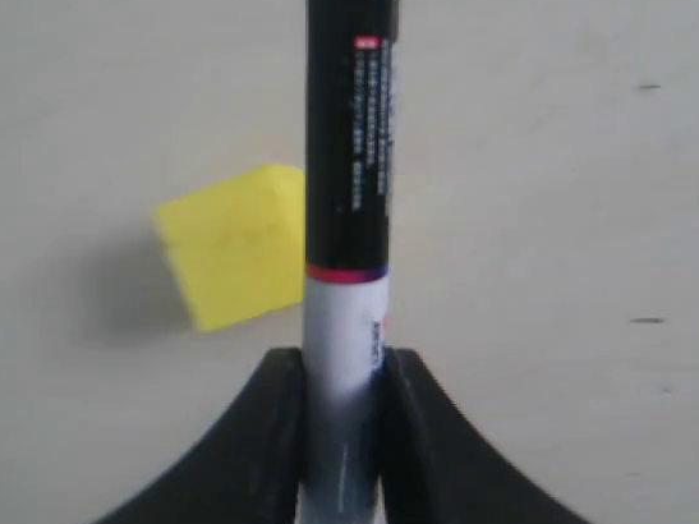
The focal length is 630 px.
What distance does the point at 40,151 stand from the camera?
35.0 centimetres

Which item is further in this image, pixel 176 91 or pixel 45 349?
pixel 45 349

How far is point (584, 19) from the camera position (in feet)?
0.935

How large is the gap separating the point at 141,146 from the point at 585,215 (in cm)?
23.0

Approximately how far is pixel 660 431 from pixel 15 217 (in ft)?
1.159

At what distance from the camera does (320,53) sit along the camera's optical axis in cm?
9.2

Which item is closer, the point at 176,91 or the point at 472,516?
the point at 472,516

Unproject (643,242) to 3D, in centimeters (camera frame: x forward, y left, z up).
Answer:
(29.1, -13.4, 0.9)

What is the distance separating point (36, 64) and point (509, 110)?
0.257 m

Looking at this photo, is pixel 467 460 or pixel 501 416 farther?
pixel 501 416

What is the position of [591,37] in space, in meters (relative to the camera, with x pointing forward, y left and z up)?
(0.286, -0.110, 0.102)

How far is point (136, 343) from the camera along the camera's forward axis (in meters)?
0.351

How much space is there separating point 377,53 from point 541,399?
0.827 feet

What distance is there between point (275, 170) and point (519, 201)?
0.118 metres

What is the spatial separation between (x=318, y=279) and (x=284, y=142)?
230mm

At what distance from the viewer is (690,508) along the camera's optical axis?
29.8 centimetres

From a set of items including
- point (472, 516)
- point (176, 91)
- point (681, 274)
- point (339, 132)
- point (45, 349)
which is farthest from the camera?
point (45, 349)

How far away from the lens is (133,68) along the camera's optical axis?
1.092ft

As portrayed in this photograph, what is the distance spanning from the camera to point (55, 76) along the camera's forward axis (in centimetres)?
34.3

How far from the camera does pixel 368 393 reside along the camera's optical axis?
0.353ft

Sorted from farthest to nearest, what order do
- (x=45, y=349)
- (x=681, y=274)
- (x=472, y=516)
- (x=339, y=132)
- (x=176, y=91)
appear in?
(x=45, y=349) → (x=176, y=91) → (x=681, y=274) → (x=339, y=132) → (x=472, y=516)

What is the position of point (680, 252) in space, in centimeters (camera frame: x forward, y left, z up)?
(28.8, -14.9, 0.5)

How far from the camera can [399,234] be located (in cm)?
31.4
